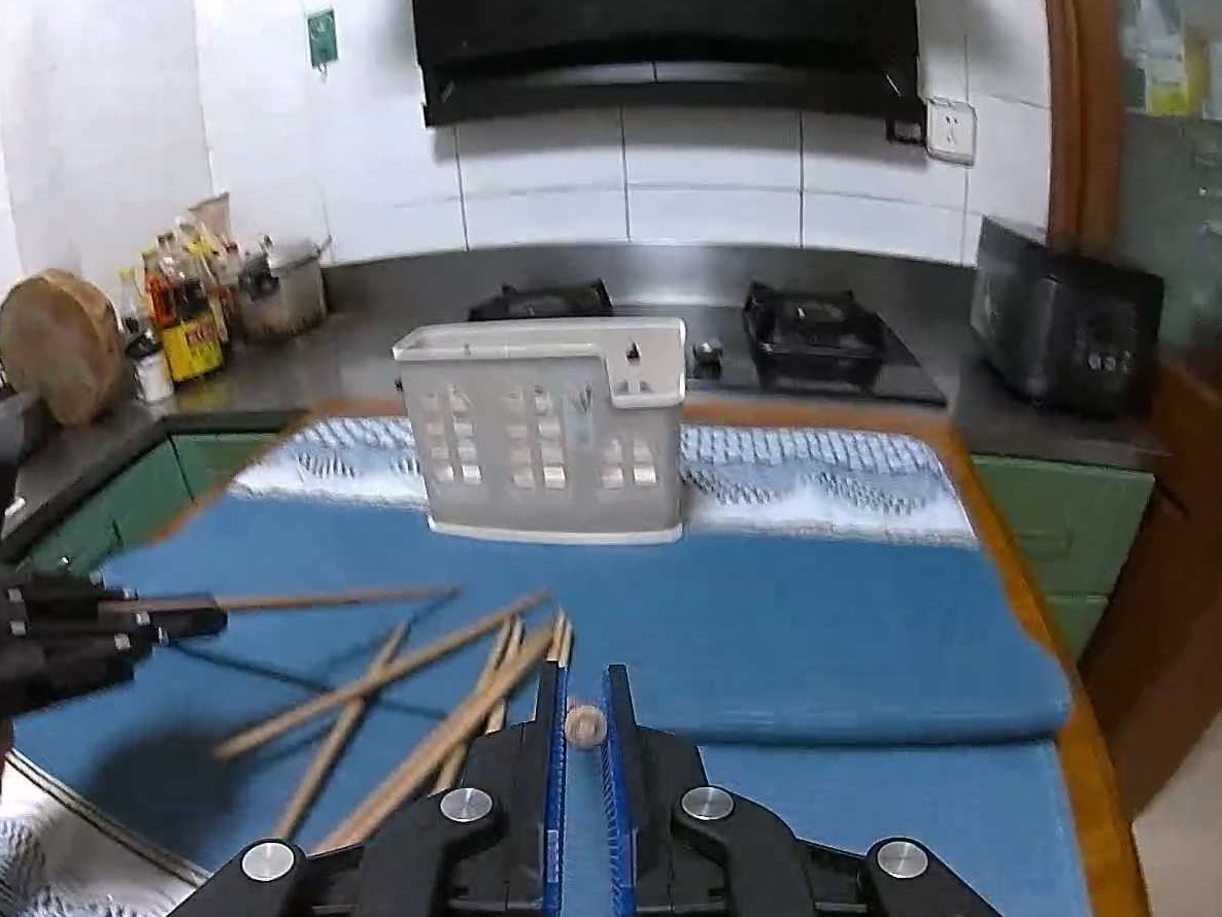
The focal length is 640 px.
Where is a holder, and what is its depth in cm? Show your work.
Location: (545, 443)
Edge pixels: (413, 430), (679, 430)
Span in pixels = 679 - 413 = 266 px
True span ≈ 18.5 cm
Distance = focal length × true span / span in pixels = 640 × 18.5 / 266 = 44.5 cm
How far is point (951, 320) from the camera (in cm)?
102.4
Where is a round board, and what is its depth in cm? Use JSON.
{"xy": [59, 360], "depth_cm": 84.4}
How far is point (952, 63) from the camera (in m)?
0.769
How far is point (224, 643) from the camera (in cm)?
37.7
